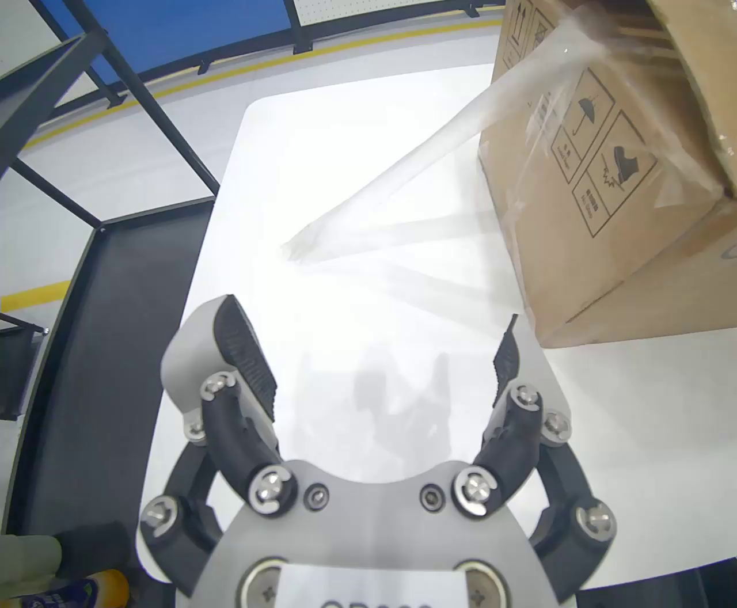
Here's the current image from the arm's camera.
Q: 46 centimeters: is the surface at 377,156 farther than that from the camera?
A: no
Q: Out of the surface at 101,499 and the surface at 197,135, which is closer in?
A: the surface at 101,499
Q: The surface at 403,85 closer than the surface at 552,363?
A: no
